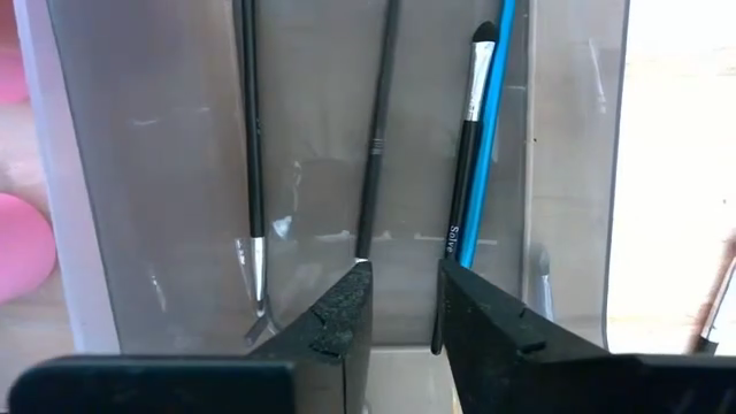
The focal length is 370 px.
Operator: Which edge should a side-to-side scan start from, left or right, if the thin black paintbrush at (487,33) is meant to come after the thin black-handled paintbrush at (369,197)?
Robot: Left
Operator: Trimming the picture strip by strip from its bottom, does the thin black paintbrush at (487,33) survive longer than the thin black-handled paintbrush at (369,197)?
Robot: Yes
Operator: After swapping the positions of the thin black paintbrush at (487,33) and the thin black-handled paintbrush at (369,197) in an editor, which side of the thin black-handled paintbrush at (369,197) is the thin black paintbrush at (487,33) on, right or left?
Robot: Left
